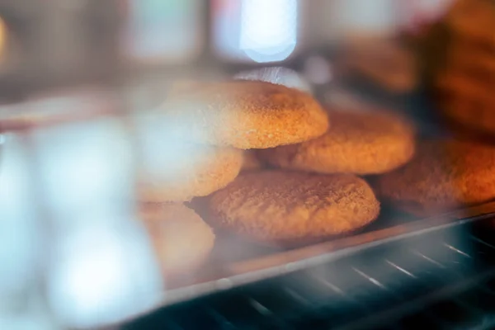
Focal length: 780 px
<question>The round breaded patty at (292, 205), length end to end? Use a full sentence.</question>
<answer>End to end, the round breaded patty at (292, 205) spans about 8.8cm.</answer>
